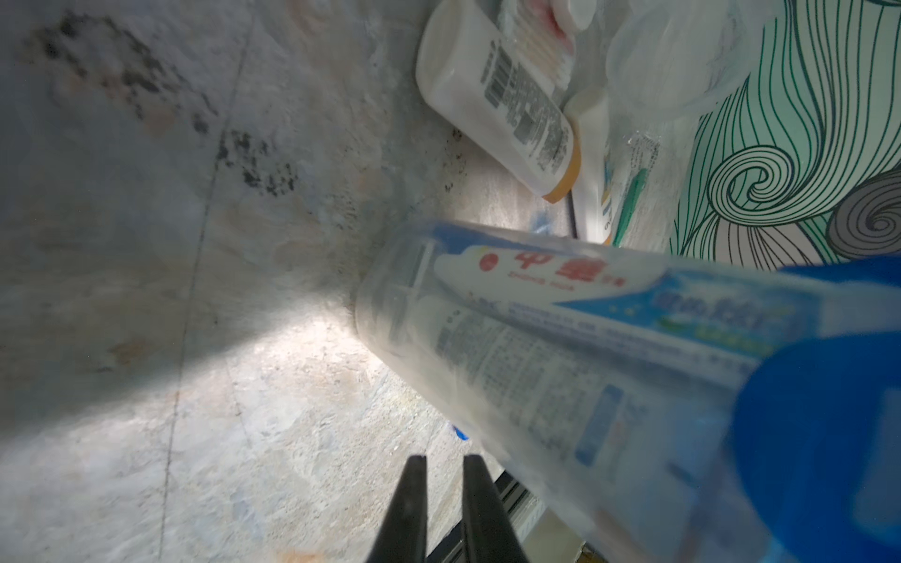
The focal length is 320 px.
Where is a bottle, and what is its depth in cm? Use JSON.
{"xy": [477, 85], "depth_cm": 11.9}
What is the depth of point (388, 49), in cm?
11.6
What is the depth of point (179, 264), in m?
0.091
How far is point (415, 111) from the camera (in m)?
0.130
